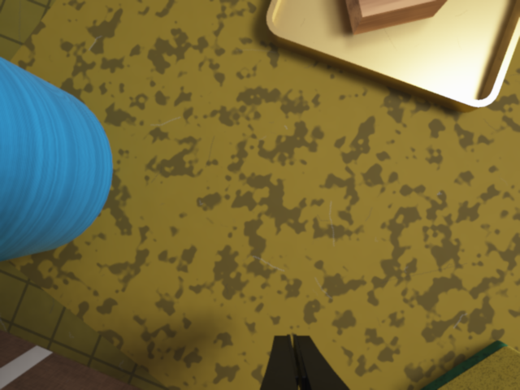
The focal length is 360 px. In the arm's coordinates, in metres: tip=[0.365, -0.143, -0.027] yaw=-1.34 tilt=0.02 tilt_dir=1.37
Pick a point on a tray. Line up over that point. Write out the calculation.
Tray: at (414, 49)
Going straight down, the gripper lands at: (285, 304)
Offset right in the image ≈ 0.067 m
Offset up in the image ≈ 0.129 m
Image right, in the arm's axes = (cos(yaw), sin(yaw)) = (cos(-1.34), sin(-1.34)) = (0.229, -0.973)
Image up, in the arm's axes = (-sin(yaw), cos(yaw)) = (0.973, 0.229)
Move = offset right * image right + offset up * image up = 0.067 * (0.229, -0.973) + 0.129 * (0.973, 0.229) = (0.141, -0.036) m
New position = tip + move = (0.365, -0.143) + (0.141, -0.036) = (0.506, -0.179) m
Length of the move = sqrt(0.141^2 + (-0.036)^2) = 0.146 m
Lined up to begin with (within 0.02 m)? 0.146 >= 0.02, so no
